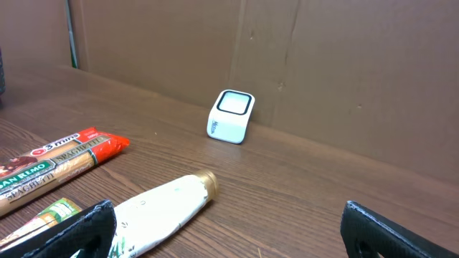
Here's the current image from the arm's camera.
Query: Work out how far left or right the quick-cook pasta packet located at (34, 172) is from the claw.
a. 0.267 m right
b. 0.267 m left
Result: b
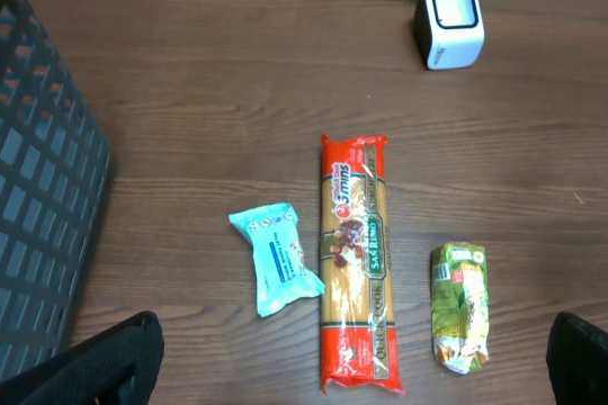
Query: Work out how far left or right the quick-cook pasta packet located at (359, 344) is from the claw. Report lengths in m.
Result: 0.012 m right
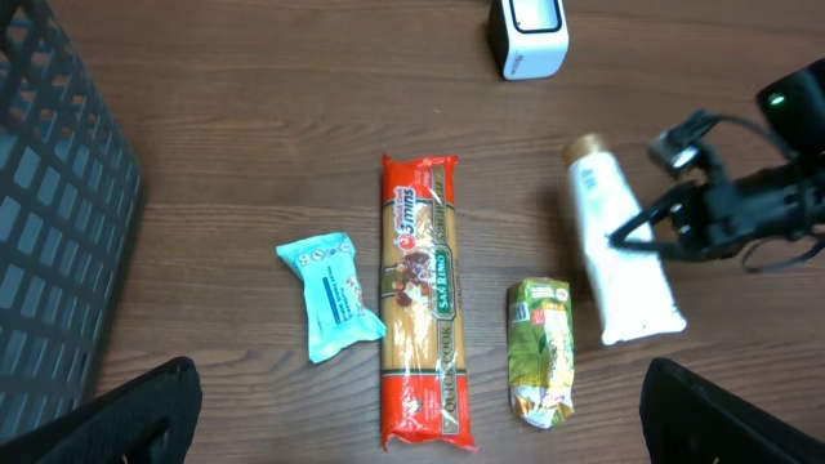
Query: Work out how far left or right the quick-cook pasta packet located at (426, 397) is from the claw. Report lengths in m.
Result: 0.011 m right
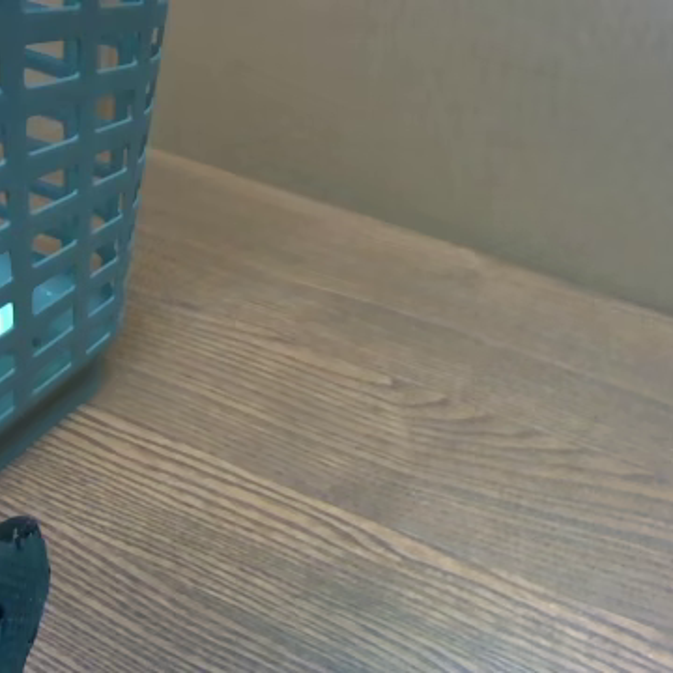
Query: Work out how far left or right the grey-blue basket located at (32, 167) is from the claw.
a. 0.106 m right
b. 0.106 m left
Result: b
